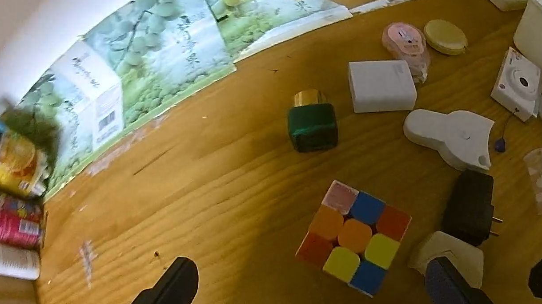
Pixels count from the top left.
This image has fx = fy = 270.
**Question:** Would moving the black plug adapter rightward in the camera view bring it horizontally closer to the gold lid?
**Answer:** no

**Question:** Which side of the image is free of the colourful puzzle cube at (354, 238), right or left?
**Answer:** left

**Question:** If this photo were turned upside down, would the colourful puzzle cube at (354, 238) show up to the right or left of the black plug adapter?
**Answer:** right

